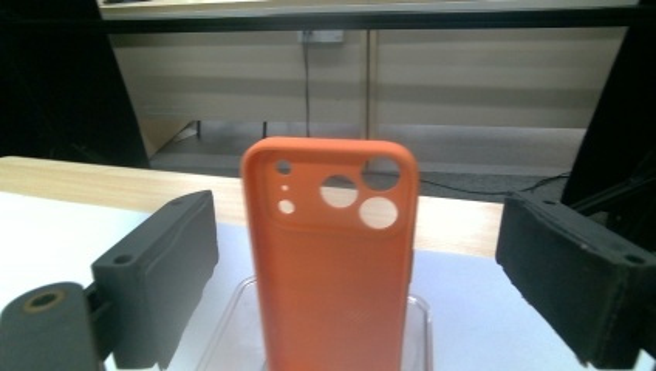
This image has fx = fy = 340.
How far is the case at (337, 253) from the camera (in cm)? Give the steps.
True size ≈ 7.5 cm
Edges: (252, 253), (412, 253)
Apparent size = 412 - 252 = 160 px
Distance = focal length × true size / apparent size = 340 × 7.5 / 160 = 15.9 cm
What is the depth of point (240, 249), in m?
0.302
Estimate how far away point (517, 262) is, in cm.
9.0
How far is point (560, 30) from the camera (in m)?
1.091
